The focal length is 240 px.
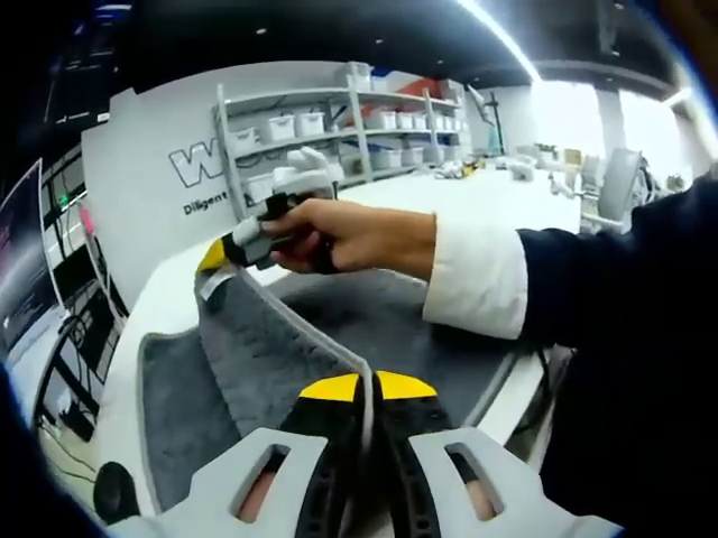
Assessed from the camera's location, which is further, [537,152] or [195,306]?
[537,152]

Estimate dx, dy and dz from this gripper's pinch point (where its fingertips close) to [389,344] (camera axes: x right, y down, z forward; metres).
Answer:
(0.029, 0.023, 0.092)

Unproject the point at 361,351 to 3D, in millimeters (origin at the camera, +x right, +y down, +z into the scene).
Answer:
(-1, 79, 215)

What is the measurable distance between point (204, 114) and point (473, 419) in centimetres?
317.8

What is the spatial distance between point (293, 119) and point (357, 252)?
248.1 centimetres

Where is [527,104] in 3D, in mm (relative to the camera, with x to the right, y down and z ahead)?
(3889, -3831, 3536)

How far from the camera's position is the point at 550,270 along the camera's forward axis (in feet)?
0.509

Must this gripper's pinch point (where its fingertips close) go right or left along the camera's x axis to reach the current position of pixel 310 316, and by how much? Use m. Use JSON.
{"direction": "left", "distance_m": 0.061}

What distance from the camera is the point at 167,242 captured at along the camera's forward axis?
1.984m

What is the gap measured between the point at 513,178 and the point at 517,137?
5095 mm

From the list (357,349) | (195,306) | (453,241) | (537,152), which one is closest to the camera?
(453,241)

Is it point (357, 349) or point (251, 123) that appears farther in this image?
point (251, 123)

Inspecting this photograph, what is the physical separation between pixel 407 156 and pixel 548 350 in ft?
12.037

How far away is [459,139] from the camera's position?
425.0 centimetres

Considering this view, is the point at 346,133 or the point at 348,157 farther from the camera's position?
the point at 348,157

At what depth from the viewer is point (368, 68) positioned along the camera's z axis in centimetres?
233.2

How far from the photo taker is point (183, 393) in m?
0.174

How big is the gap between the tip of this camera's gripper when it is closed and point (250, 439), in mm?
76

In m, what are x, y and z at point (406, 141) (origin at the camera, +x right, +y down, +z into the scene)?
(0.817, -2.329, 3.906)

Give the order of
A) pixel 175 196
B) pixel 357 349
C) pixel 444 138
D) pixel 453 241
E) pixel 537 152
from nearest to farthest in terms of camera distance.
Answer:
pixel 453 241 < pixel 357 349 < pixel 175 196 < pixel 537 152 < pixel 444 138

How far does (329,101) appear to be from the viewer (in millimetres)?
2625

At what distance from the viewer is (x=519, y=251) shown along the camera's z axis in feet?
0.538

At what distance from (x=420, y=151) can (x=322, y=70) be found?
2029 millimetres

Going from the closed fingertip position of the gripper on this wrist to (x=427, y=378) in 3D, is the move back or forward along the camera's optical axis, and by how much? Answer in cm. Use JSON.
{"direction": "forward", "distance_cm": 4.7}

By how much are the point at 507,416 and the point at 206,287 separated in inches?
12.42

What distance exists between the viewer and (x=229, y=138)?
66.46 inches

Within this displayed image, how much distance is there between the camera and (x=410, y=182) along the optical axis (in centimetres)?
121.5
